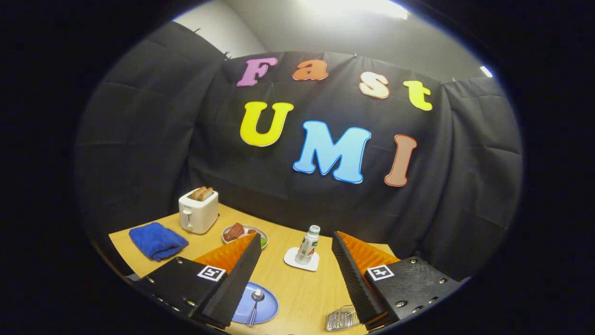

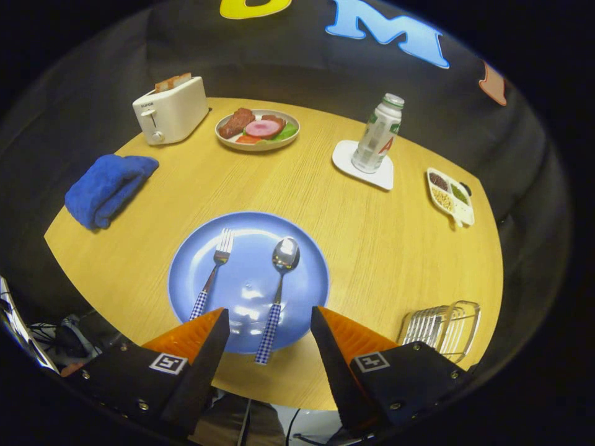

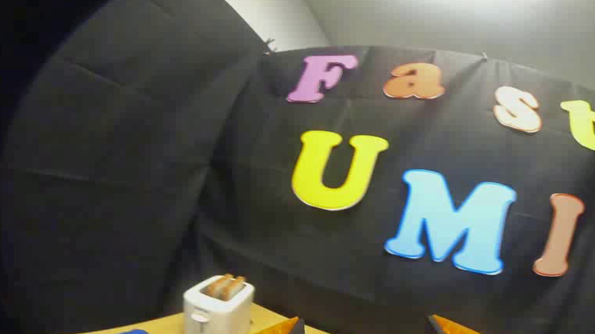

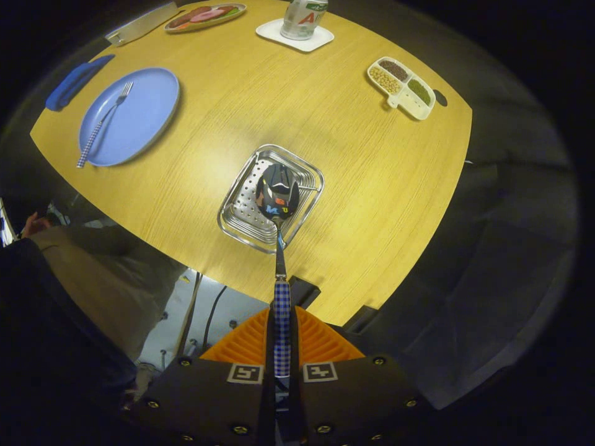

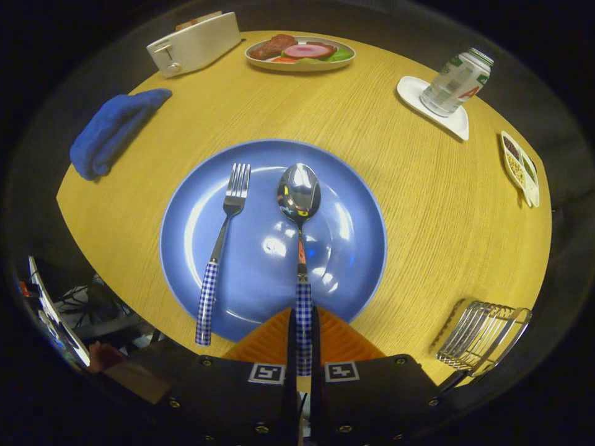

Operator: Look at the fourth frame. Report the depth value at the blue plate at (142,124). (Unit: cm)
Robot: approx. 20.8 centimetres
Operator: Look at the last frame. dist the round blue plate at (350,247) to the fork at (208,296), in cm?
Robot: approx. 13.0 centimetres
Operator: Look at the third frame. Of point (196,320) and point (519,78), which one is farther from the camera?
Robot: point (519,78)
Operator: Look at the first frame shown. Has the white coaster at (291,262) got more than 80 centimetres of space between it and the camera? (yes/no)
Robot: no
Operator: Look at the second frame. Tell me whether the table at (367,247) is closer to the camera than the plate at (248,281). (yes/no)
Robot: no
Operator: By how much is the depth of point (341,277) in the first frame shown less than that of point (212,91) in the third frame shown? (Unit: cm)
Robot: 56.8 centimetres
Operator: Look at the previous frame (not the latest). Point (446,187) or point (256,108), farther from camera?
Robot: point (446,187)
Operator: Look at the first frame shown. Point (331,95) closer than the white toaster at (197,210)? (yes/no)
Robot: no
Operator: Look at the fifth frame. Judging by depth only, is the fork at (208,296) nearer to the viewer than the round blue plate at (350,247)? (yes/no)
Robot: yes
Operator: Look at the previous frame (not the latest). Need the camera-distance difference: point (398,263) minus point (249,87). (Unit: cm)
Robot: approx. 10.4 centimetres
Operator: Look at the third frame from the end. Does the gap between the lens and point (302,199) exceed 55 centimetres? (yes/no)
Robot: yes
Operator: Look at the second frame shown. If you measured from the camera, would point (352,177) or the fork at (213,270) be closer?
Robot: the fork at (213,270)
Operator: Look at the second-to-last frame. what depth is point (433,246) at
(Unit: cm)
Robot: approx. 37.4 centimetres
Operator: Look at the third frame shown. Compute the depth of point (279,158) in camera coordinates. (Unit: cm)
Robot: approx. 90.1 centimetres
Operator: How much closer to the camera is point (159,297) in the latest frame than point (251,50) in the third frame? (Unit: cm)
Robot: 91.7 centimetres
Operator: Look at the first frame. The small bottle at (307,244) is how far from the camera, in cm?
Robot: approx. 47.4 centimetres
